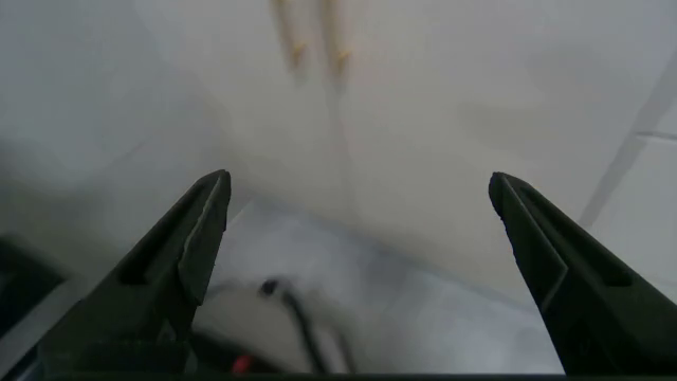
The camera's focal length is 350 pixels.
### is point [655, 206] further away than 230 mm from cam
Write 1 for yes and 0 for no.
1

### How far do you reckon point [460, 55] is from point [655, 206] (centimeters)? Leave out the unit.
27.2

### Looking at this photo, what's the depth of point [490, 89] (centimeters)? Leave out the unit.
38.9

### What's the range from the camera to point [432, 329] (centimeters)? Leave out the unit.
76.0

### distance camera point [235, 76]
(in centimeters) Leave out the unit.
64.0

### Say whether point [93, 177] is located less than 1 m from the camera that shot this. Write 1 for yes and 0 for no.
1

